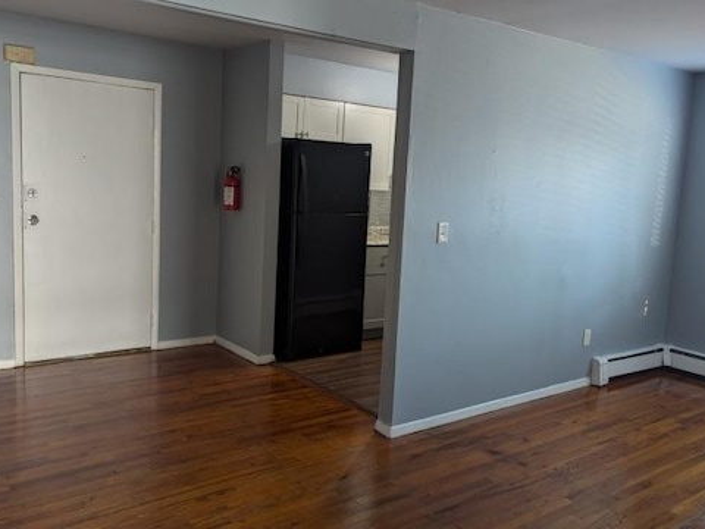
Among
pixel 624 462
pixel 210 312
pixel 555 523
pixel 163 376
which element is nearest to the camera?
pixel 555 523

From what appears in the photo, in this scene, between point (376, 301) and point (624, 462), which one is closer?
point (624, 462)

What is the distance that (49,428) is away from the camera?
354 centimetres

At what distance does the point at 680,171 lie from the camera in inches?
199

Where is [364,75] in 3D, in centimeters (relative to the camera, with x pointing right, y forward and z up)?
(10, 546, 152)

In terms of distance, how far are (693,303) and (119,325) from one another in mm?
4301

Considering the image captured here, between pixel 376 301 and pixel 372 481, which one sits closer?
pixel 372 481

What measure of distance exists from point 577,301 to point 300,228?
1976mm

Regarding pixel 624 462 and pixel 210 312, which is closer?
pixel 624 462

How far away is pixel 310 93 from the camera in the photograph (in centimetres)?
513

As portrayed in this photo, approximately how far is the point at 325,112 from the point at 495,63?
1.85 metres

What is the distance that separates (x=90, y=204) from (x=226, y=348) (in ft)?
4.72

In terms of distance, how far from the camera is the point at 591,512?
2888mm

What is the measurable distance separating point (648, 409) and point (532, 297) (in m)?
1.05

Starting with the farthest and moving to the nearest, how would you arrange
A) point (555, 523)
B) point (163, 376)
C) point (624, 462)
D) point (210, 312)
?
point (210, 312), point (163, 376), point (624, 462), point (555, 523)

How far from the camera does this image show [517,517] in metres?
2.81

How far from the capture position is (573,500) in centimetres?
299

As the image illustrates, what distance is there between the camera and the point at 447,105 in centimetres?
356

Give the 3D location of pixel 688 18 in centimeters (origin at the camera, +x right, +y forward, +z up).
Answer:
(166, 331, 121)

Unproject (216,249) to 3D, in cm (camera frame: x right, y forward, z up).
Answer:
(-106, 533, 12)

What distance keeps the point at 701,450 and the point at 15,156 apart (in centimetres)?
444

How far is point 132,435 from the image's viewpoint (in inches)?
137

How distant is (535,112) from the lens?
3.96 meters
